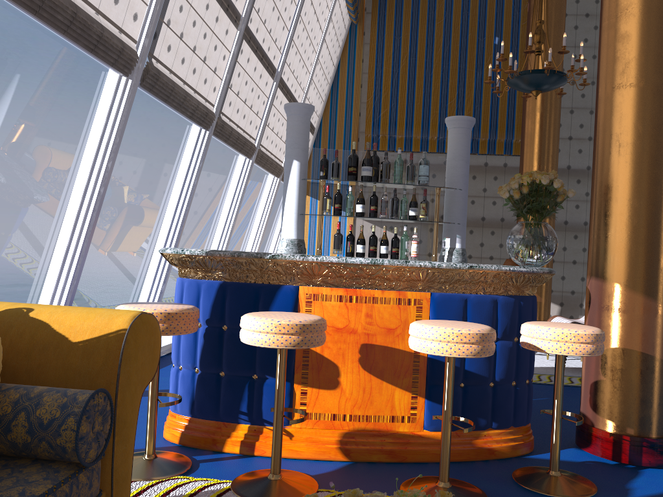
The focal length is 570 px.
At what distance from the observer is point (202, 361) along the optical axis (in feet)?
10.1

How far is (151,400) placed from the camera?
275 cm

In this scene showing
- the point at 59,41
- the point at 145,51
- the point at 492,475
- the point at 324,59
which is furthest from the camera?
the point at 59,41

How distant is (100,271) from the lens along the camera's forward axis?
2402 centimetres

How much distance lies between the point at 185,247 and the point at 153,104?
6.57 meters

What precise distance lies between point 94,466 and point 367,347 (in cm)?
159

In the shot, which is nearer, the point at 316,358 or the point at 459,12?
the point at 316,358

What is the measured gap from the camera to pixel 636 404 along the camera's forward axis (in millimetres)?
3149

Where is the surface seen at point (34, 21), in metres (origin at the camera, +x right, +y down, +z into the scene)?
(-12.06, -9.11, 22.39)

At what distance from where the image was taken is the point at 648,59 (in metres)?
3.17

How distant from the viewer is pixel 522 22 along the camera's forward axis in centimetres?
929

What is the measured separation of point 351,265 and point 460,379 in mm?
860

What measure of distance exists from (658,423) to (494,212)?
6.54m

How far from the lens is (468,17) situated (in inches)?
369

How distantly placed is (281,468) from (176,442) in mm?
652

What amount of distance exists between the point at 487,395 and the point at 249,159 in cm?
450

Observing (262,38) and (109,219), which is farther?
(109,219)

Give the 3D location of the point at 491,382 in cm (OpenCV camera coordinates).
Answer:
(81, 71, 316)

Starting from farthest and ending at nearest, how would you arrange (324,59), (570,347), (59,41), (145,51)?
(59,41) > (324,59) > (145,51) > (570,347)

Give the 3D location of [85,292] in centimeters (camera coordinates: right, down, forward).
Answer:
(-1067, 158, 2369)

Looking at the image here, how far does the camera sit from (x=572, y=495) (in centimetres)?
267

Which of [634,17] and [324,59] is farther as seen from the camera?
[324,59]

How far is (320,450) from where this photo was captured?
9.77 feet
